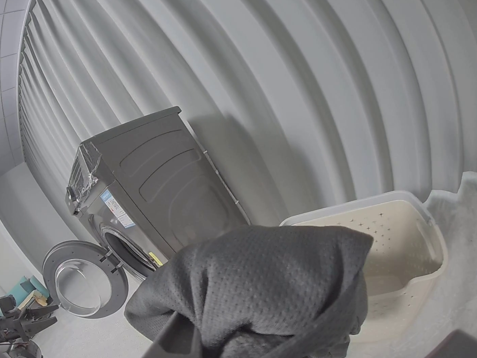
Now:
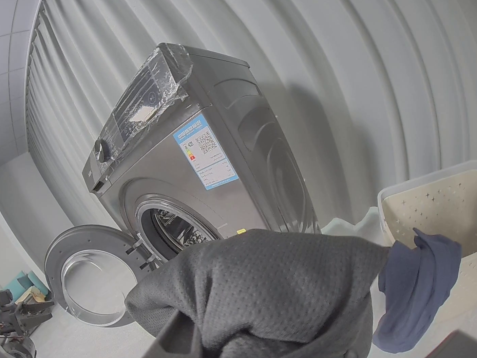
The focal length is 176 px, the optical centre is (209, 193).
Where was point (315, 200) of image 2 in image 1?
[260, 215]
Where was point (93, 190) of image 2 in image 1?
[73, 214]
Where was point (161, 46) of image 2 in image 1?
[80, 146]
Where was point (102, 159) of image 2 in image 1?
[72, 199]
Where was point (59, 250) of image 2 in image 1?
[52, 260]
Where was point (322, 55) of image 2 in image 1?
[254, 84]
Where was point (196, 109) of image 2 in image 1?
[105, 185]
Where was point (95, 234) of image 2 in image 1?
[77, 247]
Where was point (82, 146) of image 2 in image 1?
[71, 162]
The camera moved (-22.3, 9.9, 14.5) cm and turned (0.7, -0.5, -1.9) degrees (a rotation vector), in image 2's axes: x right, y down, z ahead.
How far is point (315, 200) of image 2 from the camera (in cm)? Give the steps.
In image 1: (260, 215)
Lens distortion: too large to triangulate
Depth by eye: about 73.9 cm
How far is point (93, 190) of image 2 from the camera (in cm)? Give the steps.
In image 1: (73, 214)
Lens distortion: too large to triangulate
Depth by eye: about 57.0 cm
